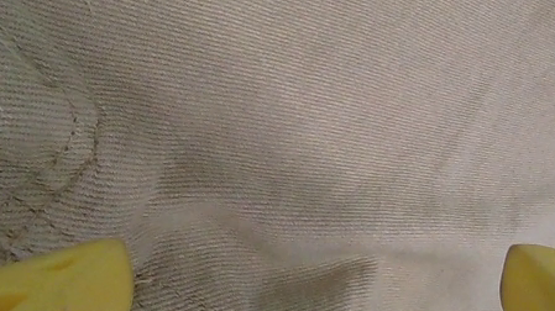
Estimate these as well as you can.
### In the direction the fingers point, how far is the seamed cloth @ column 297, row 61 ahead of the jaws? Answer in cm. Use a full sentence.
Along the tool axis, the seamed cloth @ column 297, row 61 sits beyond the tool tip by 7.1cm.

